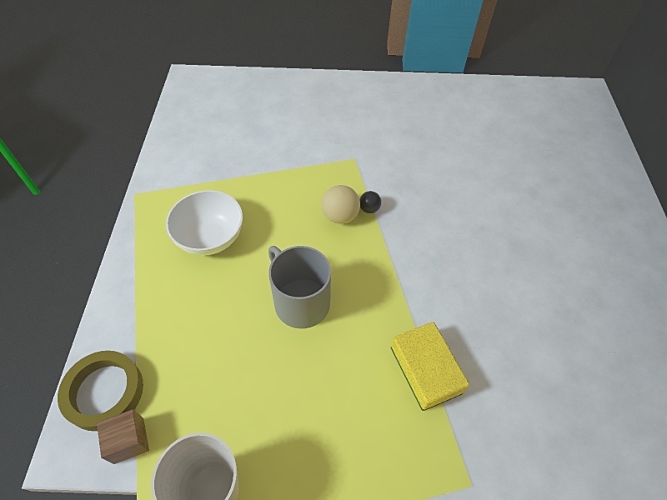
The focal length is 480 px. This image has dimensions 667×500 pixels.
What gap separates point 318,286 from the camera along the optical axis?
76.8 cm

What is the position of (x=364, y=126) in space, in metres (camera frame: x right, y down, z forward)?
(0.064, -0.255, 0.985)

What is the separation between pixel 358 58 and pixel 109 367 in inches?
87.96

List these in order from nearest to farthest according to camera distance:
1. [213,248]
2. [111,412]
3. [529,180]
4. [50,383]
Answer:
1. [111,412]
2. [213,248]
3. [529,180]
4. [50,383]

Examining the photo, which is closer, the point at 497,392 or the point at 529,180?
the point at 497,392

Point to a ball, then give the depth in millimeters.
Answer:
(370, 202), 826 millimeters

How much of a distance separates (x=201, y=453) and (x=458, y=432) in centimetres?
33.8

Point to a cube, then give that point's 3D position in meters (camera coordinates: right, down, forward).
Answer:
(122, 437), at (-0.263, 0.233, 0.596)

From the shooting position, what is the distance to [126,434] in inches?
23.54

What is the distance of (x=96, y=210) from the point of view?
194.1 cm

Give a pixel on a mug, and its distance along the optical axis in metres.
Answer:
[299,281], 0.772 metres

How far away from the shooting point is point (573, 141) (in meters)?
0.971

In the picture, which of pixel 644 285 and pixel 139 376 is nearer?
pixel 139 376

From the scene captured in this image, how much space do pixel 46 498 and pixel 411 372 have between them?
1.283 metres

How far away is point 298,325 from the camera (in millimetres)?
721

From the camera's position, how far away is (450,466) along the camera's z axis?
0.626 metres

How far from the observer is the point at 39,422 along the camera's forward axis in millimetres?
1477

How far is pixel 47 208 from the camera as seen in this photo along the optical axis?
1.941 m

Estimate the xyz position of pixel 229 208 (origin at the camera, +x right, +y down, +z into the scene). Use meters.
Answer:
(-0.179, -0.071, 0.825)

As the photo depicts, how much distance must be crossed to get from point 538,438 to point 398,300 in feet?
0.892

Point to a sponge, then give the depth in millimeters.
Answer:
(428, 366), 660 millimeters
